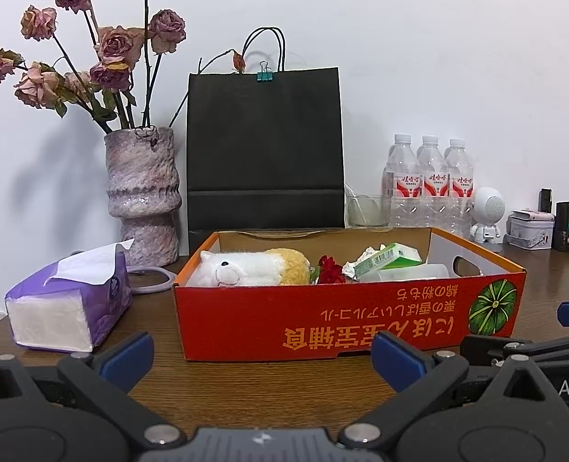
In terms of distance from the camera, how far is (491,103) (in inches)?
25.26

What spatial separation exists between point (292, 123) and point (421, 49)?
0.36 m

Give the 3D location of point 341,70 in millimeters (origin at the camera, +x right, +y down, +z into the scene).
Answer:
(116, -318, 620)

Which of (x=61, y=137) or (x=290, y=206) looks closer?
(x=290, y=206)

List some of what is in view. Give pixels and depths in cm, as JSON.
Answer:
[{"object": "black paper bag", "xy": [265, 148], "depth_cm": 53.7}, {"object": "purple tissue pack", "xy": [68, 303], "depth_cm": 26.0}, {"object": "red cardboard box", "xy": [350, 327], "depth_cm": 27.0}, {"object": "plush toy", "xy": [251, 267], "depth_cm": 32.2}]

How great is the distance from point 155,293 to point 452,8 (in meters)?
0.84

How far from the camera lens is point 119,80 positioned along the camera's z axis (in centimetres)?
42.7

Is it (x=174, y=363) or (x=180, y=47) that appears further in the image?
(x=180, y=47)

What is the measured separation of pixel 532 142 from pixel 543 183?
0.11 metres

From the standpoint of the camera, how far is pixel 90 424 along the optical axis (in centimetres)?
5.2

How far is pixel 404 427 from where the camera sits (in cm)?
6.0

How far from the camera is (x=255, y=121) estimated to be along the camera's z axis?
533 mm

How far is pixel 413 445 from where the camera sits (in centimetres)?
5.2

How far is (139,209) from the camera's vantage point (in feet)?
1.71

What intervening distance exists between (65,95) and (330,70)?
42.9 centimetres

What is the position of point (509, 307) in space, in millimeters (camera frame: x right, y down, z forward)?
(222, 71, 276)

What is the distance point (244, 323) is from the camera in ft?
0.87

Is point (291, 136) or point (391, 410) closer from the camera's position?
point (391, 410)
